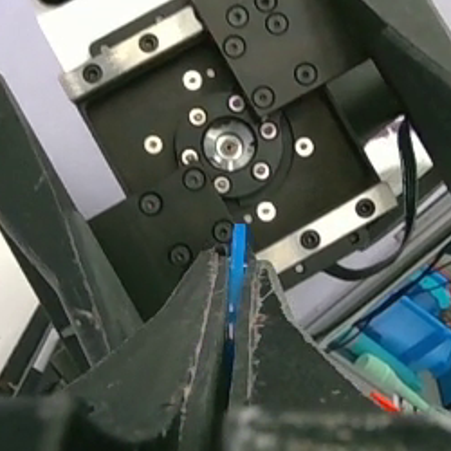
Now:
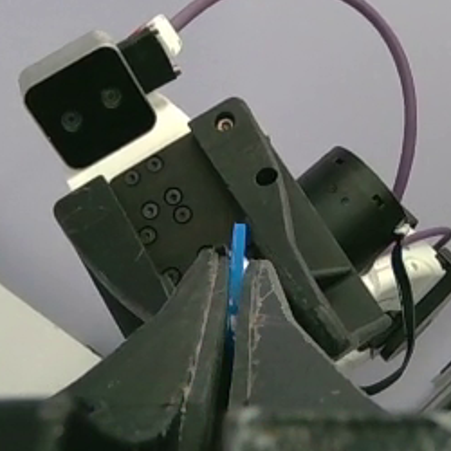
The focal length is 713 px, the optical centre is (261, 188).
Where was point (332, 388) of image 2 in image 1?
on the gripper
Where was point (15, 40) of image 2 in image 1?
out of view
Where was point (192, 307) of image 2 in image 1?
on the gripper
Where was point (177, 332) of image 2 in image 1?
on the gripper
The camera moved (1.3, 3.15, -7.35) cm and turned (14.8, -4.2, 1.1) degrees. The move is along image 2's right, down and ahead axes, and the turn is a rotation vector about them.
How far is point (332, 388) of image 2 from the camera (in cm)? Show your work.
Same point in image 1: it moves with the camera, so can't triangulate
Estimated depth ≈ 8.0 cm
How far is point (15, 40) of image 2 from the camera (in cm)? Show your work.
Same point in image 1: out of view, so can't triangulate
Estimated depth ≈ 83.6 cm
